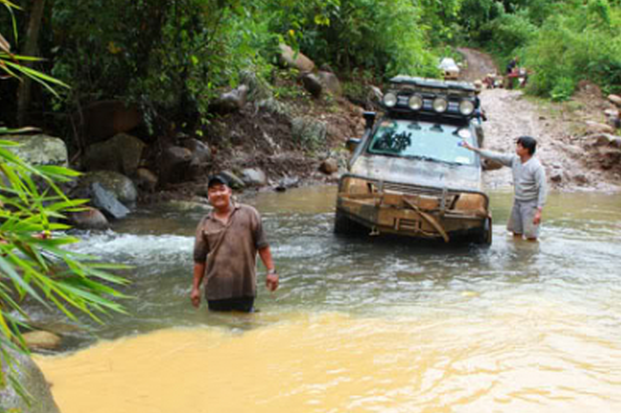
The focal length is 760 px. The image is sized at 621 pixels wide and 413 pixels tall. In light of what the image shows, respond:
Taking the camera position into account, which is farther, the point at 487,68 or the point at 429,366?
the point at 487,68

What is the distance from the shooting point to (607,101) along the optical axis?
23.2m

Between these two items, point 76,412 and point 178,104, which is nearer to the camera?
point 76,412

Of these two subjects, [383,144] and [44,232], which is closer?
[44,232]

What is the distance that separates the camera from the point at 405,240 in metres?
11.0

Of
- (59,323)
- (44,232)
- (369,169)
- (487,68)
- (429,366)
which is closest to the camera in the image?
(44,232)

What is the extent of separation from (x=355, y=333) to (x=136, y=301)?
2406 mm

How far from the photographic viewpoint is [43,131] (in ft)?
45.8

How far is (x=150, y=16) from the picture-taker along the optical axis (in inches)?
480

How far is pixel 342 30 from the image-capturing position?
23.4 m

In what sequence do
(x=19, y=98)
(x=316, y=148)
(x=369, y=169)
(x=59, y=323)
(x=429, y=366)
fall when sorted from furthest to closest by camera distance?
1. (x=316, y=148)
2. (x=19, y=98)
3. (x=369, y=169)
4. (x=59, y=323)
5. (x=429, y=366)

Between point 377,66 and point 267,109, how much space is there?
758 cm

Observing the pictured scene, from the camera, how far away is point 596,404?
509 cm

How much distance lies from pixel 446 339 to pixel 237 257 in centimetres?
193

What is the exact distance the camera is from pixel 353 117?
70.9 ft

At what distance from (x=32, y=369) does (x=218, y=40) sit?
10.4 meters

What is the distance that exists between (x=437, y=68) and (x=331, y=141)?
885cm

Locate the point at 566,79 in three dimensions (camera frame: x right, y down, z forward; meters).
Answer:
(8.01, -4.02, 24.89)

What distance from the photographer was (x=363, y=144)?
419 inches

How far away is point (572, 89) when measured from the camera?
81.1ft

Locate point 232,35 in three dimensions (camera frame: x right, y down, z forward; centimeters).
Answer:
(-145, -316, 1390)

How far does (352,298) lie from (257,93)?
11.0 metres

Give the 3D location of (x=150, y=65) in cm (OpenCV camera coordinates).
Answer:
(-273, -240, 1270)
